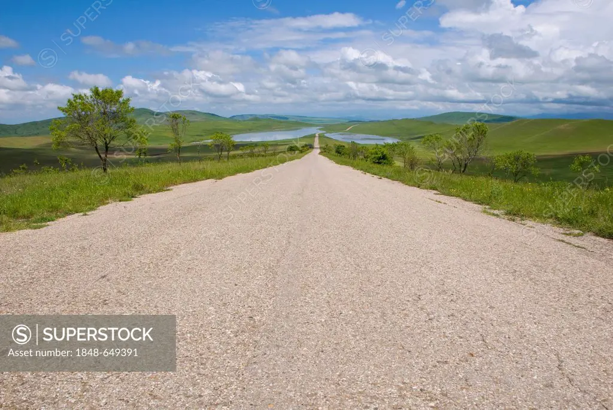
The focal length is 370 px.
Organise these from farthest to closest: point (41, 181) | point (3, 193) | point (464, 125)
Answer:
point (464, 125) > point (41, 181) > point (3, 193)

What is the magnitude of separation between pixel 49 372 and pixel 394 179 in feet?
72.2

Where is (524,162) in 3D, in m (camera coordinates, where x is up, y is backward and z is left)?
(7.76, -67.06, -39.73)

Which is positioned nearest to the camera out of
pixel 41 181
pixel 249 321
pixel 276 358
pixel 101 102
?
pixel 276 358

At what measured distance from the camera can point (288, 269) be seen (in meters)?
5.86

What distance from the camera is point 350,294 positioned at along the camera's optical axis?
193 inches

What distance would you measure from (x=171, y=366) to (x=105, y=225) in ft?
21.1

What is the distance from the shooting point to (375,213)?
1068 cm

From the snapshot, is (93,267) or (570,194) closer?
(93,267)

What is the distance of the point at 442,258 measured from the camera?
21.1ft

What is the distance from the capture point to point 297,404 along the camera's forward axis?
9.23 ft

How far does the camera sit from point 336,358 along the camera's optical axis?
343cm

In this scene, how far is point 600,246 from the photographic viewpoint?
763 centimetres

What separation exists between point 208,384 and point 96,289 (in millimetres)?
2733

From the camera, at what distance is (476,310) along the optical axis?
445 centimetres

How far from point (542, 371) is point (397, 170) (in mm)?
24912

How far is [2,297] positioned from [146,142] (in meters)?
31.1

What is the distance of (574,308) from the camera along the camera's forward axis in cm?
453

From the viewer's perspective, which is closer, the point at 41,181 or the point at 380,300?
the point at 380,300

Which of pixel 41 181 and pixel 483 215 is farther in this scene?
pixel 41 181

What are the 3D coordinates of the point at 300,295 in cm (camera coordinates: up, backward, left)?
(-119, -484, 7)

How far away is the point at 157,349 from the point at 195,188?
1438cm

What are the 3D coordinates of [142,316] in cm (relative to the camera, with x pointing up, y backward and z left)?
(-126, -415, 186)
